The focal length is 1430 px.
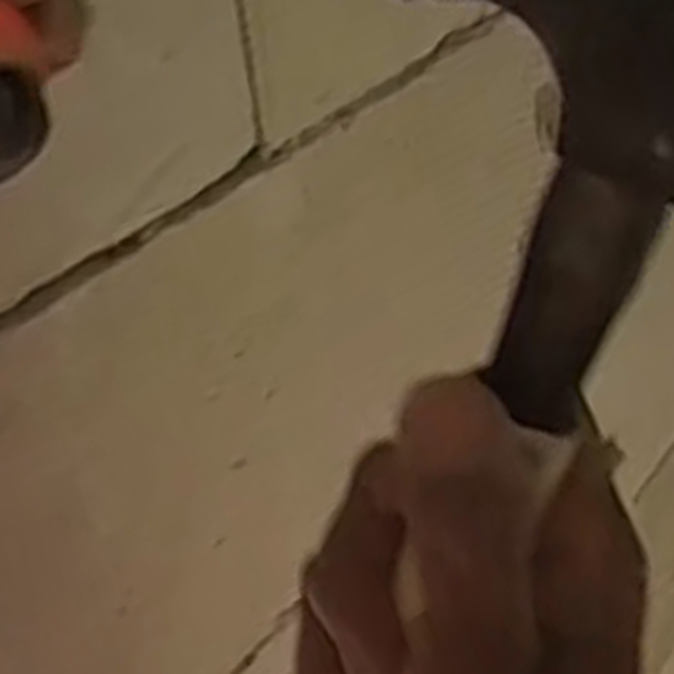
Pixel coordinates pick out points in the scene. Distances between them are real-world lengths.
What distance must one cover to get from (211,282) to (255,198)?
0.132 ft

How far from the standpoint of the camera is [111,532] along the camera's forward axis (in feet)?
1.694

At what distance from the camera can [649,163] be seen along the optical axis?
0.811 feet

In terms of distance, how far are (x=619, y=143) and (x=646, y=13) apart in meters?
0.022

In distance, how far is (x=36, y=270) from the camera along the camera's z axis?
46.7cm

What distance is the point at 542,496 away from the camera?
0.278 meters

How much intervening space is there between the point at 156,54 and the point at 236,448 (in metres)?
0.163

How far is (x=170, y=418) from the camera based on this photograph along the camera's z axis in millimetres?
541

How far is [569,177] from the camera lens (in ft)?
0.837

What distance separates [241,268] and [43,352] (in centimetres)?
11.5

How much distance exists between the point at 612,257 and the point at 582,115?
2.9 centimetres

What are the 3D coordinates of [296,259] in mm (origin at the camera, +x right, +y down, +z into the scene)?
(-16, -32, 601)

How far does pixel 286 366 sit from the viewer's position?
0.607 meters

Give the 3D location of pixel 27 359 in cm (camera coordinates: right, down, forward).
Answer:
(-10.0, 0.8, 47.1)

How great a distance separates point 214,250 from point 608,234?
0.313m

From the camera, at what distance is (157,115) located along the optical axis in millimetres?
512

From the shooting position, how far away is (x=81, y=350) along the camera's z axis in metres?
0.491

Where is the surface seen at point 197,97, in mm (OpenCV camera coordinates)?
(-50, -86, 529)
